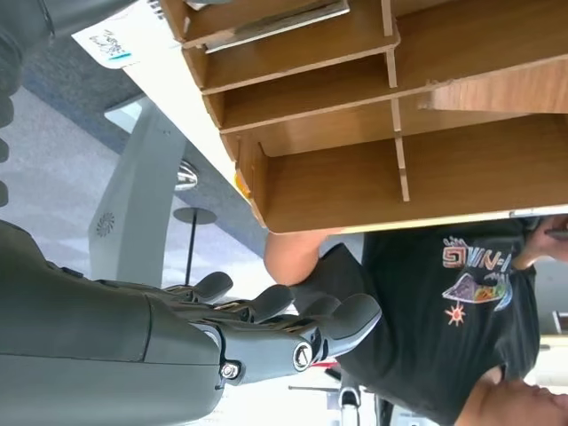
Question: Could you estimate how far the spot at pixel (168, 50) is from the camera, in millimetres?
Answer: 277 millimetres

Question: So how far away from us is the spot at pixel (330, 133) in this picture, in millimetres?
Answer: 296 millimetres

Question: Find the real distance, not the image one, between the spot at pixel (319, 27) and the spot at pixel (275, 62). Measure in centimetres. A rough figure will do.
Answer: 3 centimetres

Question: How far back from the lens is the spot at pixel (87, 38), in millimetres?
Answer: 258 millimetres

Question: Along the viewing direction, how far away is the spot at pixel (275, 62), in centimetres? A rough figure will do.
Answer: 21 centimetres

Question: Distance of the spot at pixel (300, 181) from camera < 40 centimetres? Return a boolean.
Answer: True

